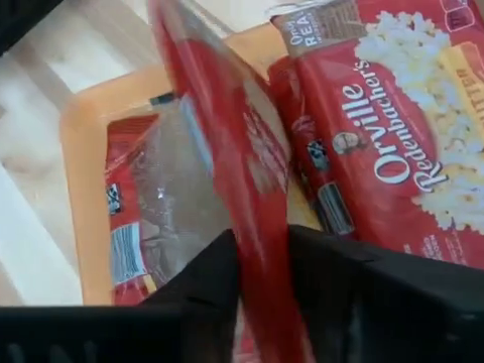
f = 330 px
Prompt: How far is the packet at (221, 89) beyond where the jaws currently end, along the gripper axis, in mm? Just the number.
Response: 23

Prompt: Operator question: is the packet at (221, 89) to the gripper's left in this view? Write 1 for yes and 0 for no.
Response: 1

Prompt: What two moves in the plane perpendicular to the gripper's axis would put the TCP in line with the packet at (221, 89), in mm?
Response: 14 left; 48 up

